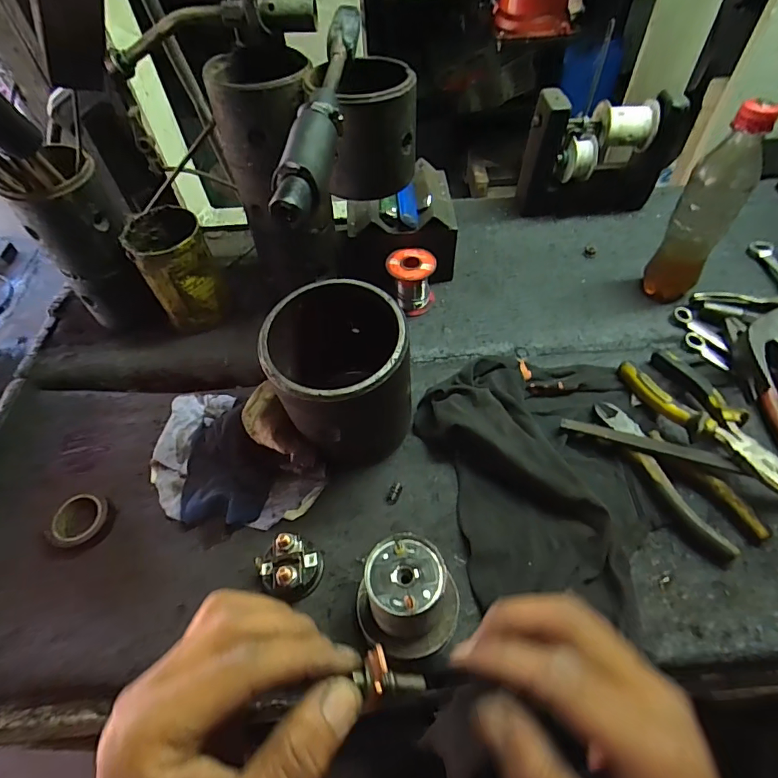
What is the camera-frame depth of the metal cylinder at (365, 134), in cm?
37.4
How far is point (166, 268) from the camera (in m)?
0.452
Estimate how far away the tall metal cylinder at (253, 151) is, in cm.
45.2
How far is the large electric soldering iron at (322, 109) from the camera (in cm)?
31.2
